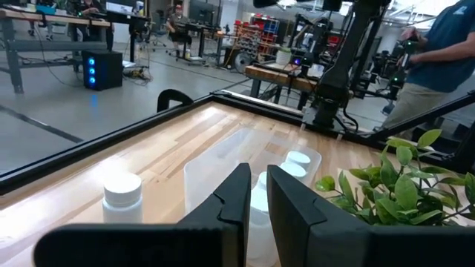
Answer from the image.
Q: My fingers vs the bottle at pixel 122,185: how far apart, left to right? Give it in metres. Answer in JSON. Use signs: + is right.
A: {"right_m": -0.129}
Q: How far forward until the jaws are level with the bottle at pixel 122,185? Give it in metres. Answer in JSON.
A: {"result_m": 0.115}
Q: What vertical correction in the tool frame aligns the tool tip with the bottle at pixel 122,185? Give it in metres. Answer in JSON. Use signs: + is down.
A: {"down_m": 0.076}
